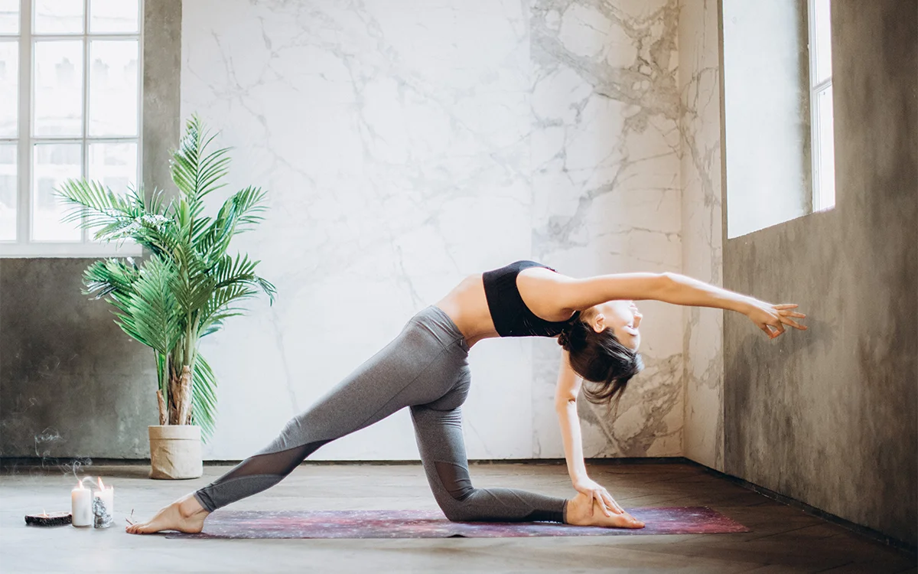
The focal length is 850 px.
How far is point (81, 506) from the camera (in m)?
2.498
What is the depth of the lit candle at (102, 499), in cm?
247.5
